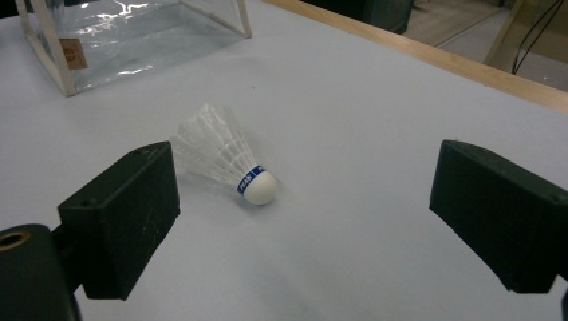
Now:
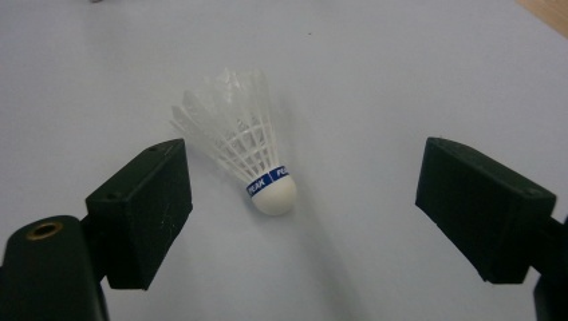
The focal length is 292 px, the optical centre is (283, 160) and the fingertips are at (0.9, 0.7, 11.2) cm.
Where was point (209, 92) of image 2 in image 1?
[195, 120]
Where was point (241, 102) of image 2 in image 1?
[220, 124]
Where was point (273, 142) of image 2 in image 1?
[249, 151]
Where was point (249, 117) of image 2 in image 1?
[229, 133]
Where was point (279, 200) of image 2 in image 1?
[264, 189]
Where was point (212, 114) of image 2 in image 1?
[201, 135]
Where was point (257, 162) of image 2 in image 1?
[242, 165]
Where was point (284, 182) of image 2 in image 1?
[265, 175]
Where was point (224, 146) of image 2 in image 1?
[215, 158]
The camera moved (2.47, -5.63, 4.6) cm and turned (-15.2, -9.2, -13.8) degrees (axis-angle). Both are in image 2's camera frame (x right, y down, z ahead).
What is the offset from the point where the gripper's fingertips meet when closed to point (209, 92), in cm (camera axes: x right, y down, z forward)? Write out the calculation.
Same point in image 1: (195, 120)
Lens distortion: small
Corrected for the turn = (195, 120) rotated by (15.2, 9.2, 13.8) degrees = (261, 24)
Shift in y = 24 - 92 = -68 px
Pixels from centre = 24 - 160 = -136 px
Depth = (focal length · move down - pixels from centre · move ahead) / shift = (292 · (-5.63) - (-136) · 4.6) / (-68) = (-1643.96 - (-625.6)) / (-68) = -1018.36 / (-68) = 15.0 cm
Right of the camera = (x - centre x) · depth / focal length = (209 - 283) · 15.0 / 292 = -3.8 cm
Down from the camera = (y - centre y) · depth / focal length = (92 - 160) · 15.0 / 292 = -3.5 cm
Offset = (right, down, depth) - fingertips = (-3.8, -3.5, 15.0) - (0.9, 0.7, 11.2) = (-4.7, -4.2, 3.8) cm
Between the fingers? no
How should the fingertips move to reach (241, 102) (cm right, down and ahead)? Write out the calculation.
Same point in image 1: (220, 124)
Lens distortion: small
Corrected for the turn = (220, 124) rotated by (15.2, 9.2, 13.8) degrees = (285, 33)
Shift in y = 33 - 102 = -69 px
Pixels from centre = 33 - 160 = -127 px
Depth = (focal length · move down - pixels from centre · move ahead) / shift = (292 · (-5.63) - (-127) · 4.6) / (-69) = (-1643.96 - (-584.2)) / (-69) = -1059.76 / (-69) = 15.4 cm
Right of the camera = (x - centre x) · depth / focal length = (241 - 283) · 15.4 / 292 = -2.2 cm
Down from the camera = (y - centre y) · depth / focal length = (102 - 160) · 15.4 / 292 = -3.1 cm
Offset = (right, down, depth) - fingertips = (-2.2, -3.1, 15.4) - (0.9, 0.7, 11.2) = (-3.1, -3.8, 4.2) cm
Between the fingers? no
